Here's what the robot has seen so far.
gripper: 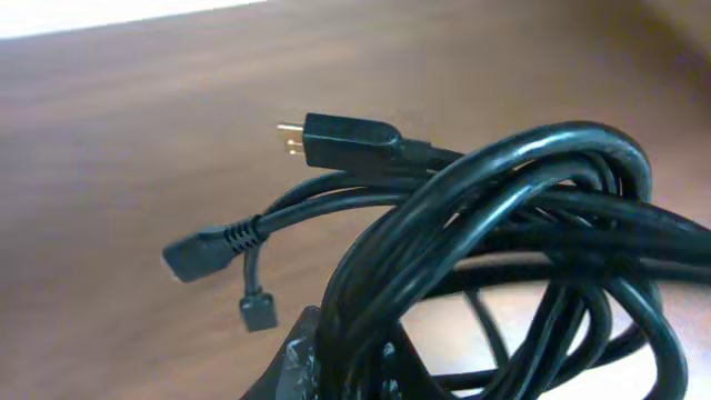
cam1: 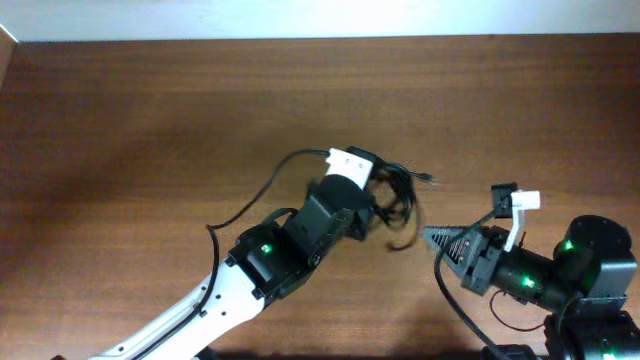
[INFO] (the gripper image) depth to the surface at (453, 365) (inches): 12.4
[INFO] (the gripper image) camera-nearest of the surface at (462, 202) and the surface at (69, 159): surface at (462, 202)
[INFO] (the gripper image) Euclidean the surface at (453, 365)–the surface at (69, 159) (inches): 16.4
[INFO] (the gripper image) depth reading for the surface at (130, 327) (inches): 11.5
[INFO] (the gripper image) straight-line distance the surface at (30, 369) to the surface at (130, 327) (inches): 2.7
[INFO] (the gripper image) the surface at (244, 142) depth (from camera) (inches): 15.6
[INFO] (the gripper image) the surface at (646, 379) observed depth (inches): 13.2
